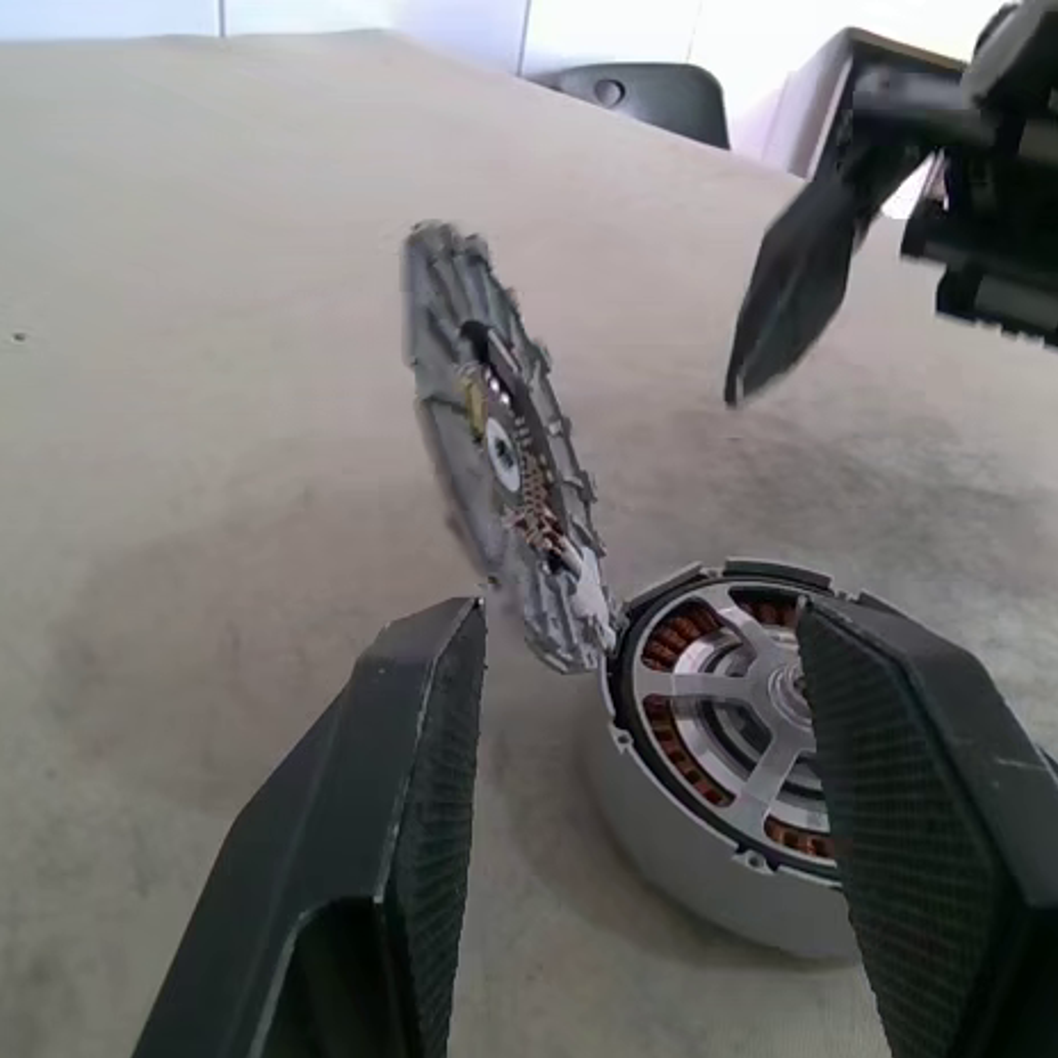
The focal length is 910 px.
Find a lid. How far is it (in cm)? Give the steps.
Location: (498, 432)
Endpoints: (433, 223), (573, 671)
Size in pixels = √((573 - 433)² + (671 - 223)²) = 469 px
Physical size ≈ 8.0 cm
Depth = focal length × physical size / size in pixels = 910 × 8.0 / 469 = 15.5 cm
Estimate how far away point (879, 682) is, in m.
0.080
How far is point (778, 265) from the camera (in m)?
0.204
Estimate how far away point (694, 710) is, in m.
0.173
